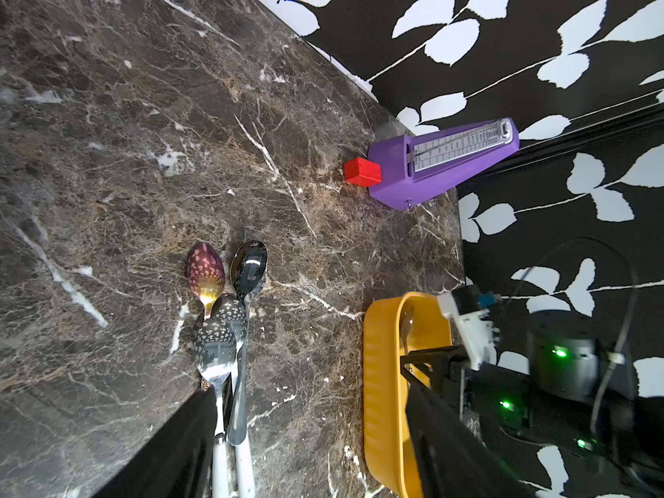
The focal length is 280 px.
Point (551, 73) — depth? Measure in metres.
approximately 0.533 metres
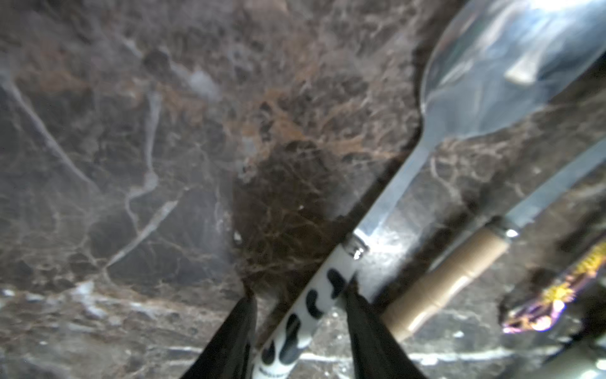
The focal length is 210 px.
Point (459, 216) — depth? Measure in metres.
approximately 0.082 metres
